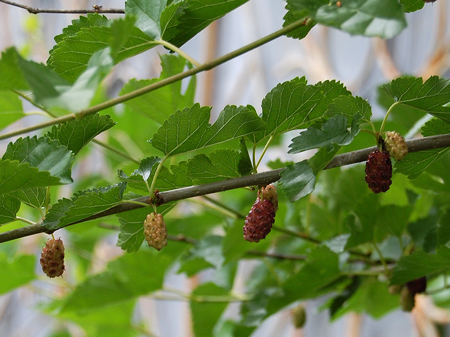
Give me the direct distance from the spot at pixel x=21, y=152 to the thin twig at x=55, y=12. Use millimeters. Use a full sentence.
Answer: The real-world distance between the spot at pixel x=21, y=152 and the thin twig at x=55, y=12 is approximately 54 millimeters.
Depth-wise, which is further back, the ripening mulberry fruit at x=261, y=215 or the spot at pixel x=250, y=319? Use a full sentence.
Answer: Between the spot at pixel x=250, y=319 and the ripening mulberry fruit at x=261, y=215, the one that lies farther from the camera is the spot at pixel x=250, y=319.
Verify: the thin twig at x=55, y=12 has smaller depth from the camera than the spot at pixel x=339, y=178. True or false?
Answer: True.
Depth estimate for the spot at pixel x=21, y=152, please. Use millimeters. Use a full sentence.
Answer: The spot at pixel x=21, y=152 appears at a camera distance of 305 millimeters.
From where this photo was taken, how far away is the spot at pixel x=178, y=135? Use millimeters. Use a full sentence.
Answer: From the lens, the spot at pixel x=178, y=135 is about 307 millimeters away.
How far is the spot at pixel x=250, y=319 away from the ripening mulberry fruit at x=261, y=215? Use millimeters. Use a full sentence.
Answer: The distance from the spot at pixel x=250, y=319 to the ripening mulberry fruit at x=261, y=215 is 154 millimeters.
